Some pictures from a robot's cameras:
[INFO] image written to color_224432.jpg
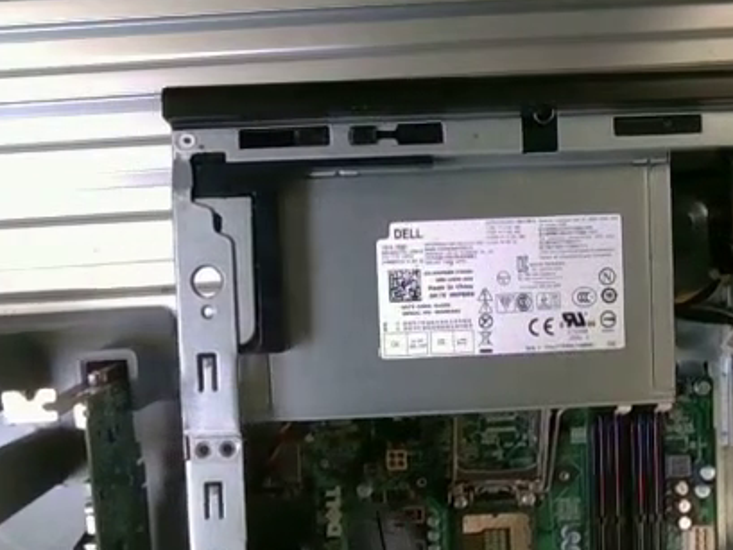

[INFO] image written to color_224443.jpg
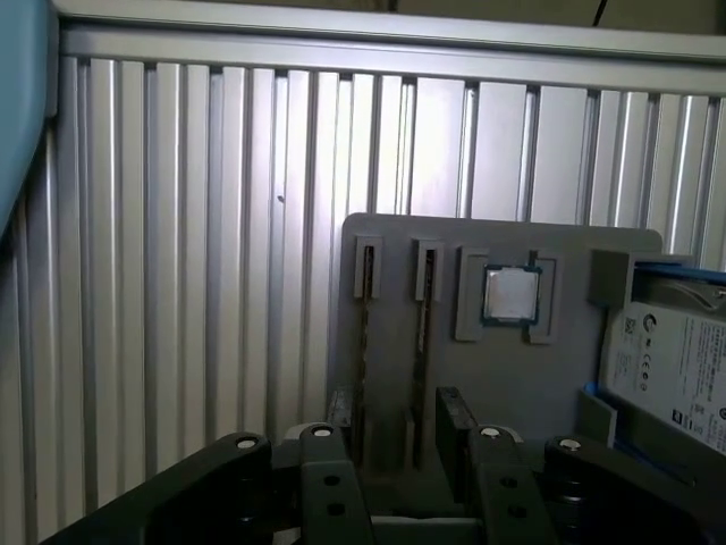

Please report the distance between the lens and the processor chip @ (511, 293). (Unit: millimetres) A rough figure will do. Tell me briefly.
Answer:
Depth: 274 millimeters.
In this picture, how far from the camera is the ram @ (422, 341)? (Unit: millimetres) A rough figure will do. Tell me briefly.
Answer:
Looks like 283 millimeters.
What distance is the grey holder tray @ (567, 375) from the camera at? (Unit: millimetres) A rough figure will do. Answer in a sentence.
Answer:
Its depth is about 292 millimeters.
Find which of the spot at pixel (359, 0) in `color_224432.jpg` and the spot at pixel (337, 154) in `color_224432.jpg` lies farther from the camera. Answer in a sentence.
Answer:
That would be the spot at pixel (359, 0) in `color_224432.jpg`.
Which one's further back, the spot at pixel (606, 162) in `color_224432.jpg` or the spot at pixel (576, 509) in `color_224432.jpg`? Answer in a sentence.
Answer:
The spot at pixel (576, 509) in `color_224432.jpg` is the farther one.
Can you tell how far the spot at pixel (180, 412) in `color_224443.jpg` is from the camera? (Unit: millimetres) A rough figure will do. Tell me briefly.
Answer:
294 millimeters.
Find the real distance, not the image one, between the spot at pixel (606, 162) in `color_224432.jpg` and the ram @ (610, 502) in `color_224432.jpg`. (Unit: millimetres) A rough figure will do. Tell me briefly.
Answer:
Estimated: 211 millimeters.
